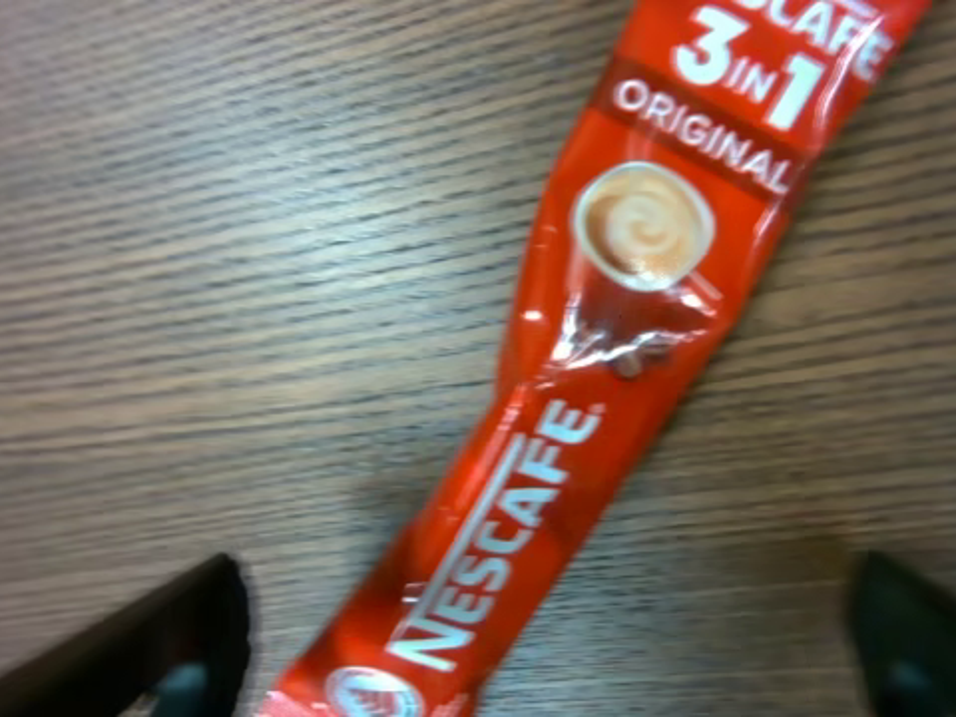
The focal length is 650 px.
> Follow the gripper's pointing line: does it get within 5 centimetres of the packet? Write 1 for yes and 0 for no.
0
